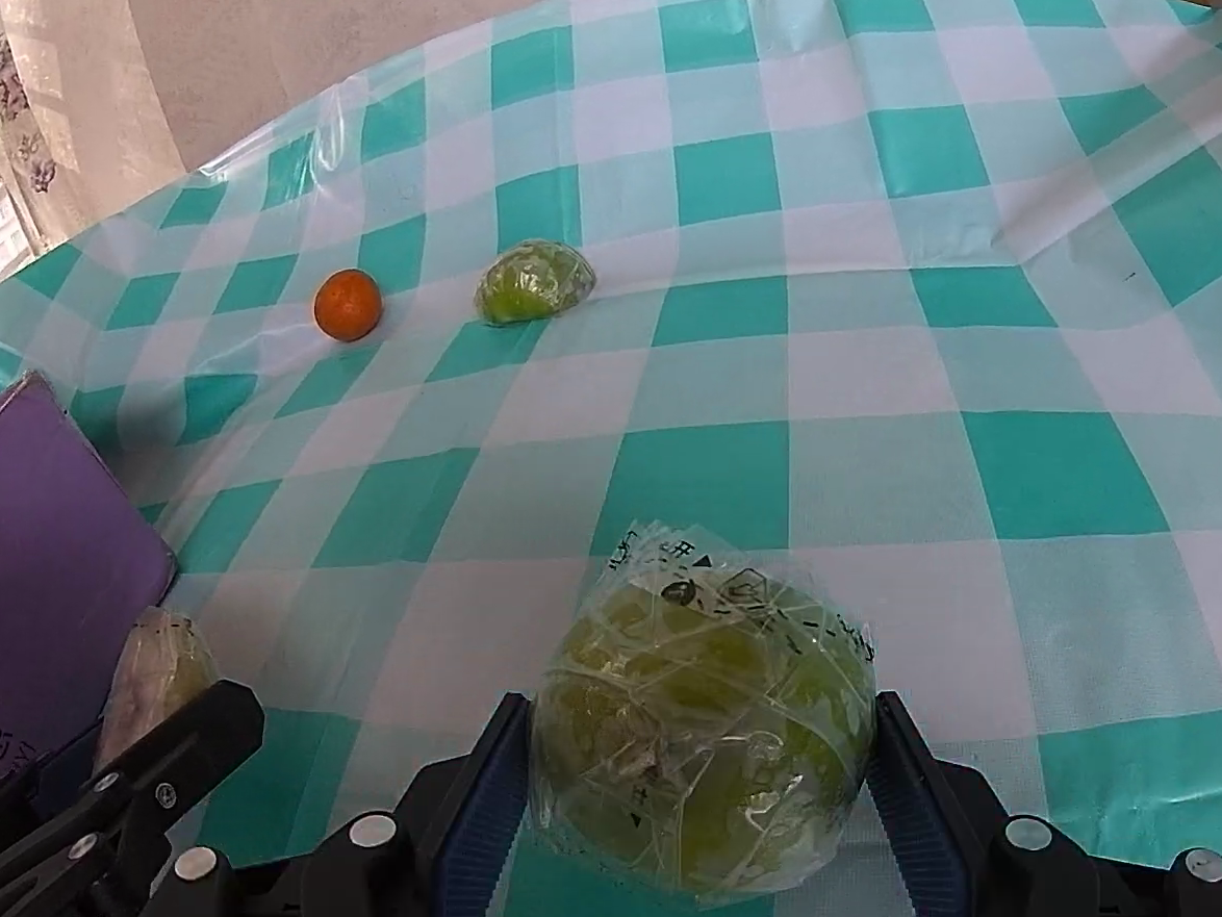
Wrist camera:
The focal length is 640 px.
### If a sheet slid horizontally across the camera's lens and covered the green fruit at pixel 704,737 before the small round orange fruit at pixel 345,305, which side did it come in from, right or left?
Right

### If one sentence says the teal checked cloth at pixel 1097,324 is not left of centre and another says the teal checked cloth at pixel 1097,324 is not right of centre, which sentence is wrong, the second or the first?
The second

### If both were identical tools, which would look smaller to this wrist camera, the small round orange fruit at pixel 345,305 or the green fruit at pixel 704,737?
The small round orange fruit

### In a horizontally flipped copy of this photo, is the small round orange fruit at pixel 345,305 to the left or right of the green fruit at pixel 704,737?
Right

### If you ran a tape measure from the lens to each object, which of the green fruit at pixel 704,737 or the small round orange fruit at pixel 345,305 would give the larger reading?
The small round orange fruit

